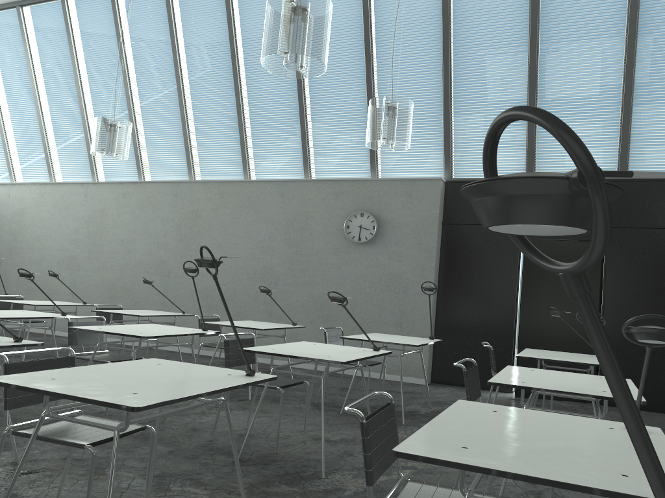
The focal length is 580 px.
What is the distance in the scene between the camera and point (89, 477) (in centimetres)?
213

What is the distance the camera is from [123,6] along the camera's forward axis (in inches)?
342

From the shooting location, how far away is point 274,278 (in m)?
7.86

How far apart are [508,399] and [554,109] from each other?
11.0 ft

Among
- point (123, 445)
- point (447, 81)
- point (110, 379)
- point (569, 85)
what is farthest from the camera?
point (447, 81)

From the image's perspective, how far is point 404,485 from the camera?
206cm

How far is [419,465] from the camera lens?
361 cm

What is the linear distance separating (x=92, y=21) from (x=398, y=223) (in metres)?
5.80

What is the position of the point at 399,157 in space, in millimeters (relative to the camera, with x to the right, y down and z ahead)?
(877, -1198, 7511)

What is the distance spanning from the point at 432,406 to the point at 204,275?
4073 mm

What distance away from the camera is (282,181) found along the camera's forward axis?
8001mm

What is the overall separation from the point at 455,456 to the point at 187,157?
7980mm

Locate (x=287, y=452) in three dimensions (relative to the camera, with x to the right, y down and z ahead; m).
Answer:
(-0.29, 1.31, 3.68)

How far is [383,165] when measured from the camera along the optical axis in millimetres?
7625

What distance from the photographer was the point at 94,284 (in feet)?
29.9

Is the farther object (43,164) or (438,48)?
(43,164)

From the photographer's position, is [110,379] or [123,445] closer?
[110,379]

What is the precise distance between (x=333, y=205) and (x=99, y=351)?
383cm

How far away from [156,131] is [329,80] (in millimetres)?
3025

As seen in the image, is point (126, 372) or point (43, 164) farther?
point (43, 164)

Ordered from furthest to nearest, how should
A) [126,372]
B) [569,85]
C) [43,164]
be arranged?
[43,164], [569,85], [126,372]

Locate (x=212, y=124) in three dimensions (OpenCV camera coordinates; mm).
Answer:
(-1784, -1851, 8527)

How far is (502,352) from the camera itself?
6810mm
